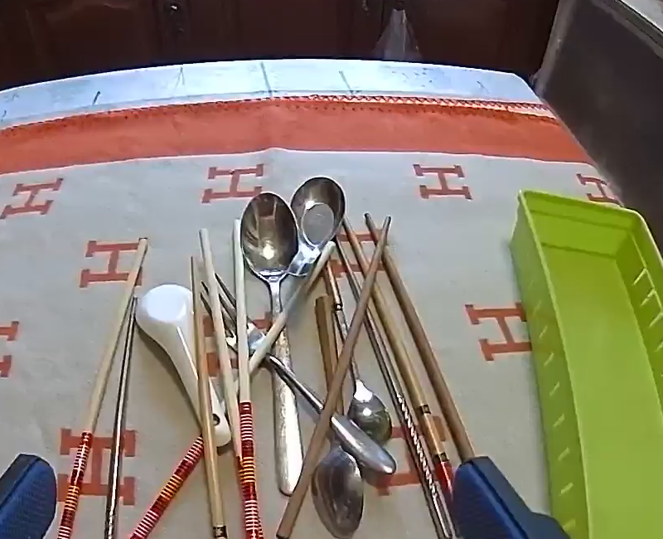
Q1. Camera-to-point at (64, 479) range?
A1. 23.5cm

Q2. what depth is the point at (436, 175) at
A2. 43.5cm

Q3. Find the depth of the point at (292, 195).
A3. 38.6cm

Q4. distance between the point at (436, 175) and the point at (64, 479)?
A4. 36.8cm

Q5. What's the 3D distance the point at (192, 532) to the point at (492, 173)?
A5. 38.0cm

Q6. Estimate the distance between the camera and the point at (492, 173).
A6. 44.7cm

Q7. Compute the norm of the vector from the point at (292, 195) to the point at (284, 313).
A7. 11.3cm

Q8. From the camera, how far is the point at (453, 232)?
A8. 38.9cm

